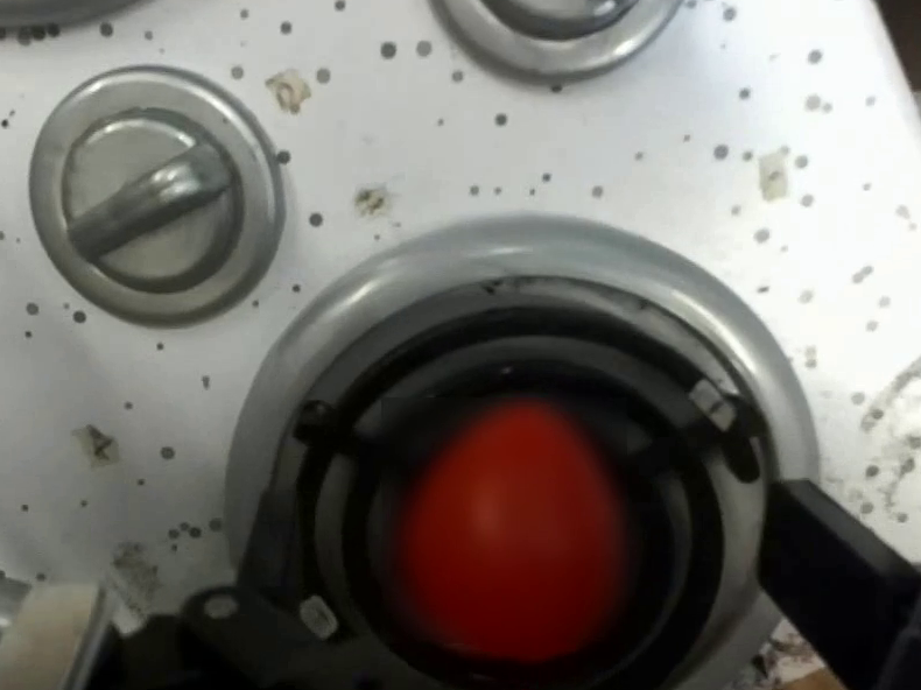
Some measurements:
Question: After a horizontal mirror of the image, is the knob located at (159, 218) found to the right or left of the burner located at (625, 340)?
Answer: Right.

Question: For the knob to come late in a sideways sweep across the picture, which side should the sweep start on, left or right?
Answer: Right.

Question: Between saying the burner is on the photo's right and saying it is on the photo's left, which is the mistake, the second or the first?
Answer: The second.

